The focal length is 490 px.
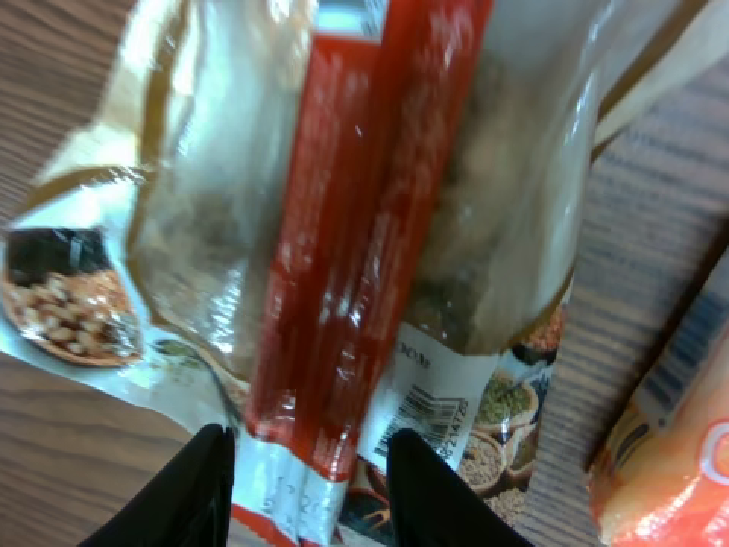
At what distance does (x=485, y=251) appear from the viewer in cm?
9.7

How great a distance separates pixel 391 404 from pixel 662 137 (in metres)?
0.081

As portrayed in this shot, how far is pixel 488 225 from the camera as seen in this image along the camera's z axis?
0.096 meters

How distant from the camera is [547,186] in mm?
94

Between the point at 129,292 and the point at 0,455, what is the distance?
0.130 m

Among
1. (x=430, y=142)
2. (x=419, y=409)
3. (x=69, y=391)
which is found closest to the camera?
(x=430, y=142)

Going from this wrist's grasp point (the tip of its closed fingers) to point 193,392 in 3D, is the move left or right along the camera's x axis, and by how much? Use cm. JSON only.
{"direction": "left", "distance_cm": 3.3}

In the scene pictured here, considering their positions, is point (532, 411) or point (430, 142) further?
point (532, 411)

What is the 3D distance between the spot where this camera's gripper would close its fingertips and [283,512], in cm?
2.7

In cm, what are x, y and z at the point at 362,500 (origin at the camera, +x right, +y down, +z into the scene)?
(-0.1, 5.2, 11.3)

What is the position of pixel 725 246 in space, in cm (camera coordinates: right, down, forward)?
(7.6, -0.6, 11.3)

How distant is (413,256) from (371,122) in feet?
0.082

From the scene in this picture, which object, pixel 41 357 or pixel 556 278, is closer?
pixel 556 278

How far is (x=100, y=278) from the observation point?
11.7 centimetres

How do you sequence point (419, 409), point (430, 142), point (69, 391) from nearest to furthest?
point (430, 142)
point (419, 409)
point (69, 391)

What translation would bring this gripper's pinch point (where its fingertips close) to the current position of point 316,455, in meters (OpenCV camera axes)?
(0.000, 0.004, 0.009)

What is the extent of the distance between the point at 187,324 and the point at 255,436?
0.030 metres

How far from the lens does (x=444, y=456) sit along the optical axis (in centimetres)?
10.9

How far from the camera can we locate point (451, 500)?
0.066 m

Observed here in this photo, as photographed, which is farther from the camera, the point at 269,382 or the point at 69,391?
the point at 69,391

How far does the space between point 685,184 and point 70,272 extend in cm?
14.3

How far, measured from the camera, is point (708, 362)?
3.93 inches

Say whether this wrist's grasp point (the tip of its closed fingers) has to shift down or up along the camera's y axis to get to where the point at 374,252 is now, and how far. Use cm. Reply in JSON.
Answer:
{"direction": "up", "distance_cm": 3.8}

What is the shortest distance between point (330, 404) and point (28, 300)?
0.266ft

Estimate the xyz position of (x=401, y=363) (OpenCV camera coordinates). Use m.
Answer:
(0.007, 0.018, 0.102)

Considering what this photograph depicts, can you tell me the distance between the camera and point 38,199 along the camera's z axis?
0.115 metres

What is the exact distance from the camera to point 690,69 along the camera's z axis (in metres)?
0.107
